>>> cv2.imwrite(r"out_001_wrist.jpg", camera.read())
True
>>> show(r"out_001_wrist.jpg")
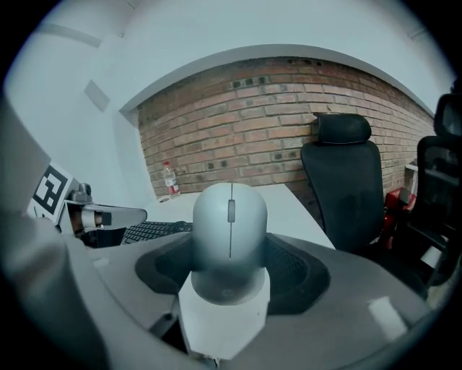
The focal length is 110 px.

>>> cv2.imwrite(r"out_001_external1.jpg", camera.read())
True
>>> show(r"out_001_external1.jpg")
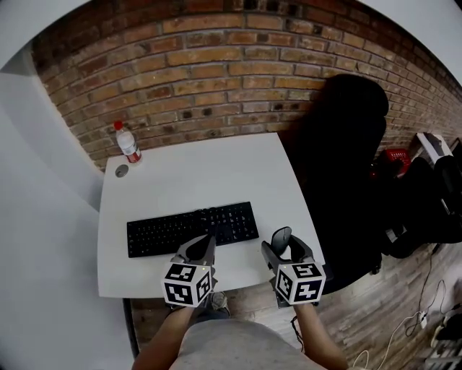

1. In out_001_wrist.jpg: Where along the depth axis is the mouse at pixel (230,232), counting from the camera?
The mouse at pixel (230,232) sits about 2.9 inches away.
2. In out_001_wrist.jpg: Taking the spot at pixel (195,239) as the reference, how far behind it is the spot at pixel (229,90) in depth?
Close to 15.3 inches.
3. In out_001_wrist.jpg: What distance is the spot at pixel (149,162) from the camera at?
Roughly 26.8 inches.
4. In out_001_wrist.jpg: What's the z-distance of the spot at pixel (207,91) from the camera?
Roughly 19.1 inches.
